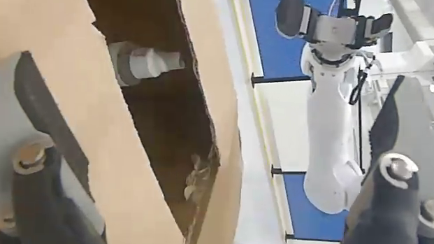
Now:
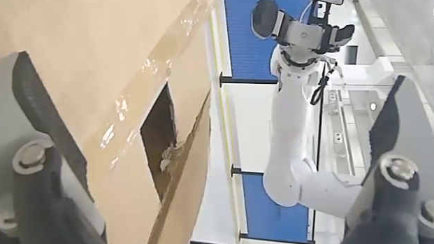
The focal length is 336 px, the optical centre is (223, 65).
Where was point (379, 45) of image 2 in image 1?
[416, 29]
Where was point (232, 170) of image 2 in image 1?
[272, 171]
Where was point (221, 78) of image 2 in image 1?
[253, 79]
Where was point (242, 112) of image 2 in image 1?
[278, 112]
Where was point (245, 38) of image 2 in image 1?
[273, 37]
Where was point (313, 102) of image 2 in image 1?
[351, 101]
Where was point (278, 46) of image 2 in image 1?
[307, 44]
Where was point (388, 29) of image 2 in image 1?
[424, 12]
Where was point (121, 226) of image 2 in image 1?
out of view
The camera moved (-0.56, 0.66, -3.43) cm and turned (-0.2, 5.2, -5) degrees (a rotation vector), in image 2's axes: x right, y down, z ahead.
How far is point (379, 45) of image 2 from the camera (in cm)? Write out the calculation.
In image 1: (416, 29)
Lens distortion: small
Corrected for the turn = (416, 29) rotated by (0.2, -5.2, 5) degrees = (380, 44)
Disparity in x = 380 - 379 = 1 px, too small to triangulate
Depth ~ 605.8 cm
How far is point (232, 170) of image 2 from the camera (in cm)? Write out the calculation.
In image 1: (272, 171)
Lens distortion: small
Corrected for the turn = (272, 171) rotated by (0.2, -5.2, 5) degrees = (232, 171)
Disparity in y = 171 - 170 = 1 px, too small to triangulate
Depth ~ 418.3 cm
